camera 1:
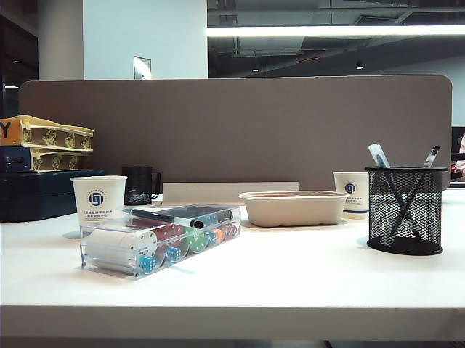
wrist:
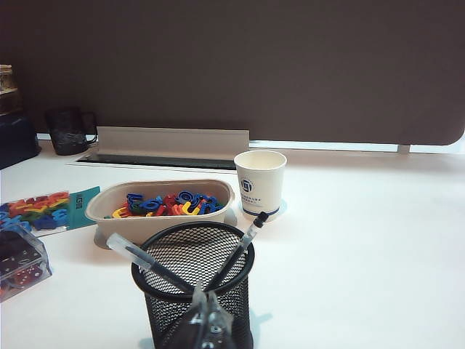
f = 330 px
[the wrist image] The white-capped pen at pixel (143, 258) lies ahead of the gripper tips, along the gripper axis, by 4.1 inches.
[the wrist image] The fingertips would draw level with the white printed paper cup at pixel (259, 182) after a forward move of 11.9 inches.
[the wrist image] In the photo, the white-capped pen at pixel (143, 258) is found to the left of the gripper.
